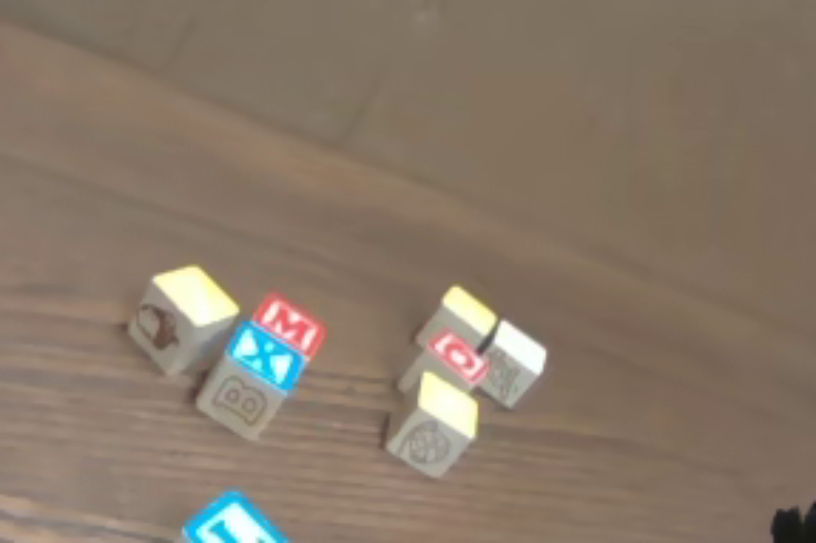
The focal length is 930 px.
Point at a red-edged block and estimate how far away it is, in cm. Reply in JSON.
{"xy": [282, 319], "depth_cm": 40.4}
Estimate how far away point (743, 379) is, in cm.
72.8
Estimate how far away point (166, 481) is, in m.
0.34
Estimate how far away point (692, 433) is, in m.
0.60
